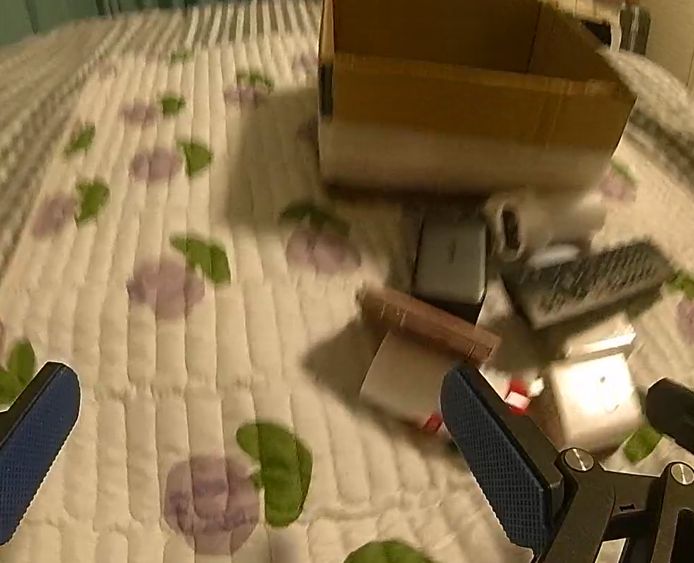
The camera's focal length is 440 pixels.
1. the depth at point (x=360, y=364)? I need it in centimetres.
It's 21.4 cm away.
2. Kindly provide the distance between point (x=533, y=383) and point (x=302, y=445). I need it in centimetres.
Roughly 13.3 cm in a straight line.
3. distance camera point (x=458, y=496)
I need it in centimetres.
Estimated at 17.6 cm.
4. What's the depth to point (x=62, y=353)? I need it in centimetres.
Around 18.2 cm.
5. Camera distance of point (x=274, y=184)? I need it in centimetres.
Maybe 30.6 cm.
